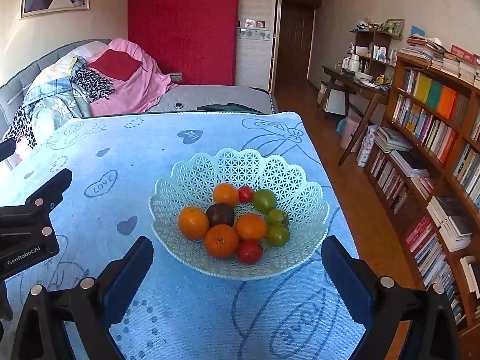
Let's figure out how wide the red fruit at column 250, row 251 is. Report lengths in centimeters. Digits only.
2.9
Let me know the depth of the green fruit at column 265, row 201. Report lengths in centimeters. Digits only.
28.4
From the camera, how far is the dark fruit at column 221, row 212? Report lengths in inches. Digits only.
10.1
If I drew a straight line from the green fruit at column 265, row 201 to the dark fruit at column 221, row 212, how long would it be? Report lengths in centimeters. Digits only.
6.4
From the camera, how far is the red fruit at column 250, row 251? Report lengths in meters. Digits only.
0.219
